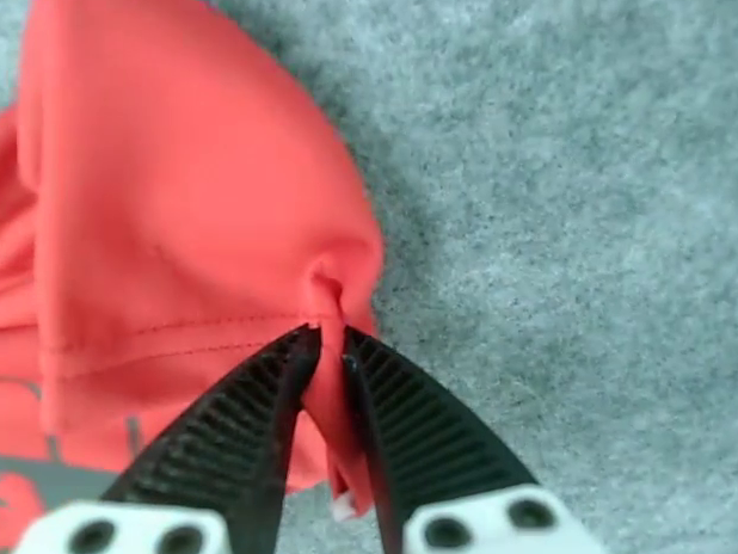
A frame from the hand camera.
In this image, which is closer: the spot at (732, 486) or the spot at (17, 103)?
spot at (17, 103)

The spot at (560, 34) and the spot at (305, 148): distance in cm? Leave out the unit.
5.8

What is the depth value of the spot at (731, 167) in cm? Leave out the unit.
12.4

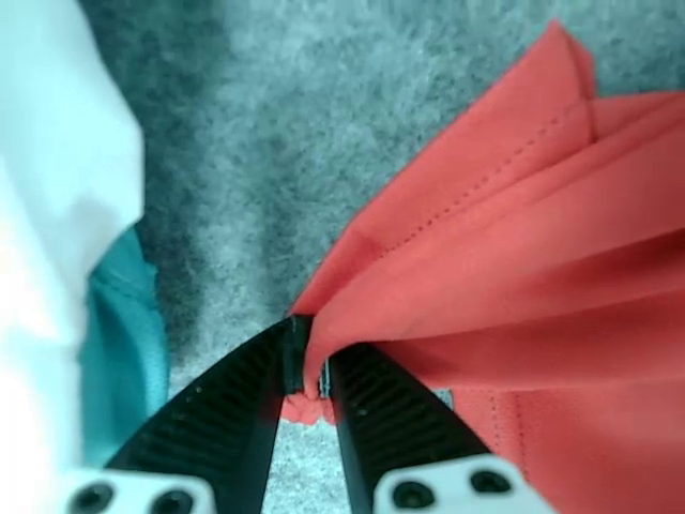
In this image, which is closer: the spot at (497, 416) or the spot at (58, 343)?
spot at (58, 343)

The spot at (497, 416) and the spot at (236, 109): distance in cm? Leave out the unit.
10.2

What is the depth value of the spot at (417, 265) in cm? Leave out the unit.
11.0

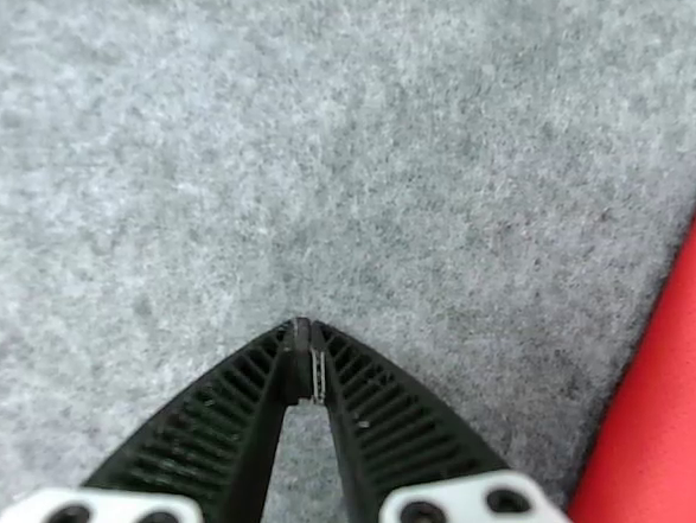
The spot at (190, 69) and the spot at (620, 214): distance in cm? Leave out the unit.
10.8

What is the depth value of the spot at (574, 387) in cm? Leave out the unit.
14.0

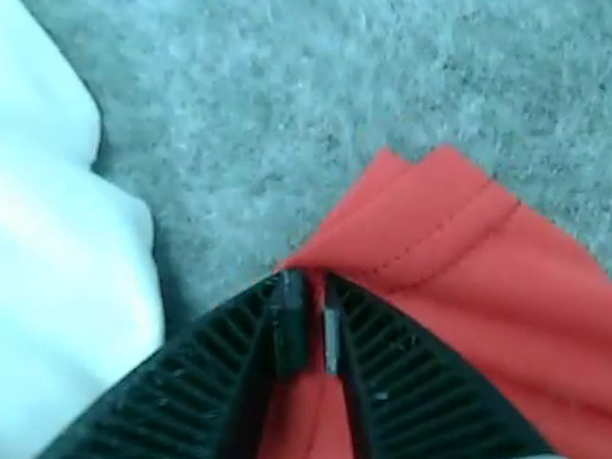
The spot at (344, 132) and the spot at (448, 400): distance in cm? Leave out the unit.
7.1

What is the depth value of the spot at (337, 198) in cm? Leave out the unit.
14.7

